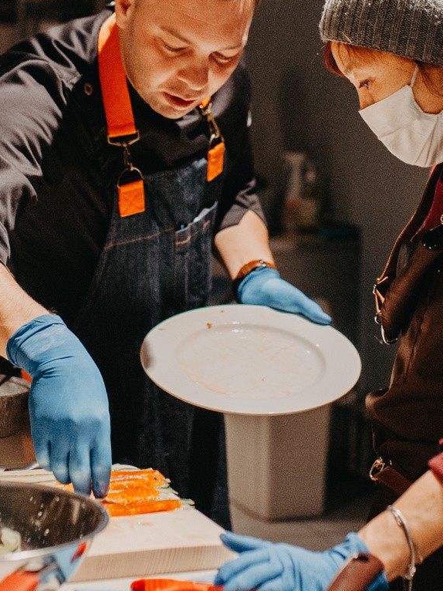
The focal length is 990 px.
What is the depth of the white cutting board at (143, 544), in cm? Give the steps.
Edge pixels: (76, 570), (234, 554)
Actual size ≈ 19.2 cm
Apparent size = √((234 − 76)² + (570 − 554)²) = 159 px
Depth = focal length × actual size / apparent size = 990 × 19.2 / 159 = 119.5 cm
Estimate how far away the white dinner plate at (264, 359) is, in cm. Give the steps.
Edge pixels: (140, 359), (360, 360)
Actual size ≈ 37.1 cm
Apparent size = √((360 − 140)² + (360 − 359)²) = 220 px
Depth = focal length × actual size / apparent size = 990 × 37.1 / 220 = 166.9 cm
